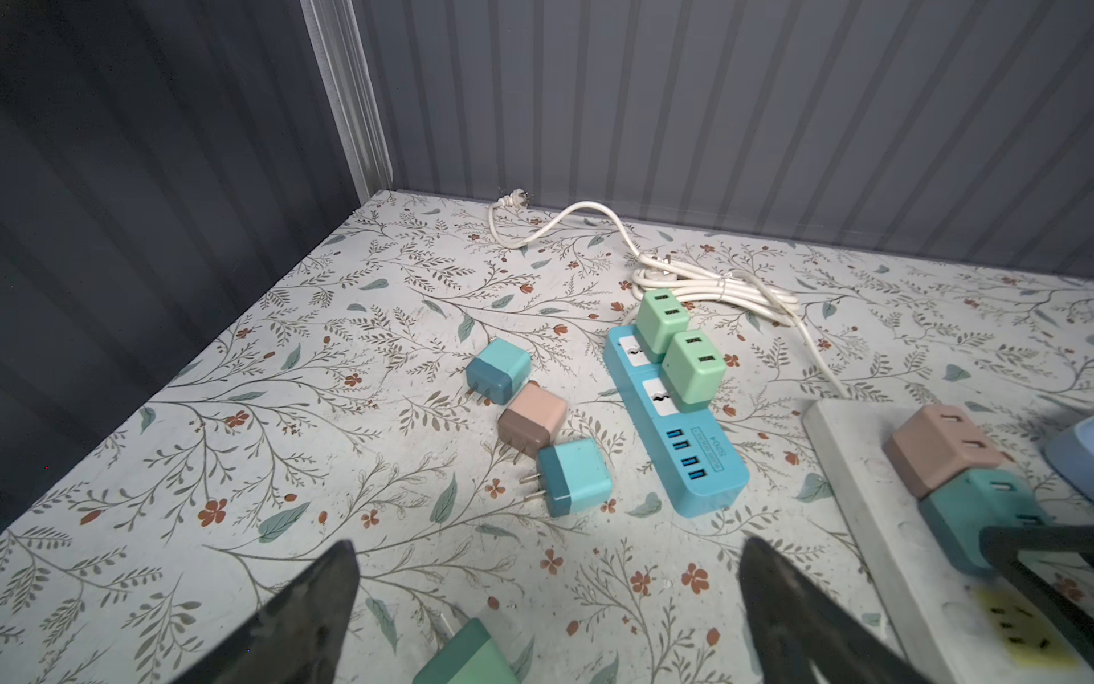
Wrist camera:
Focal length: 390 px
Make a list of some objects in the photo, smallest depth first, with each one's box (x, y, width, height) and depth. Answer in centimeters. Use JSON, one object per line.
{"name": "white power strip", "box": [803, 399, 291, 285], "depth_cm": 21.2}
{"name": "blue plastic object", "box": [919, 469, 132, 107], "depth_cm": 22.6}
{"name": "blue plastic object", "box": [538, 438, 75, 80], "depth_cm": 26.5}
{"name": "blue power strip", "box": [604, 325, 146, 193], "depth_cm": 26.9}
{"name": "green power adapter", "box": [660, 330, 68, 83], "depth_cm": 27.1}
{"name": "blue plastic object", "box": [466, 339, 65, 66], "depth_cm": 32.8}

